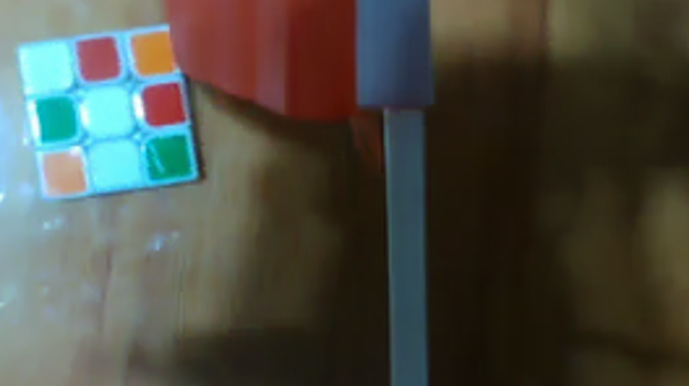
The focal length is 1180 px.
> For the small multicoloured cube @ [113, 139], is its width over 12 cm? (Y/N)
N
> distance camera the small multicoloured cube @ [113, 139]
16.0 in
